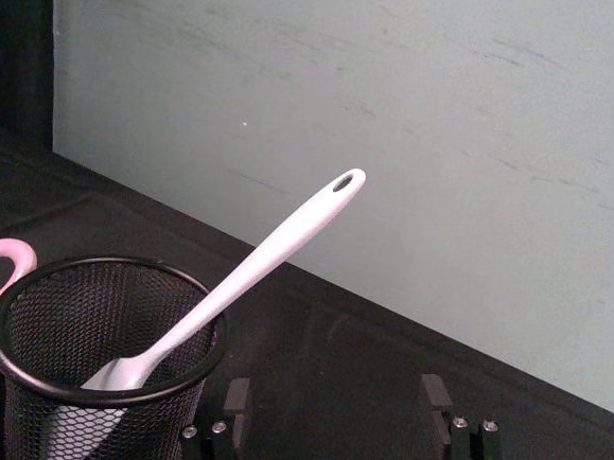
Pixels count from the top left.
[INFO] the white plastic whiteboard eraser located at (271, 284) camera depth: White plastic whiteboard eraser not found.
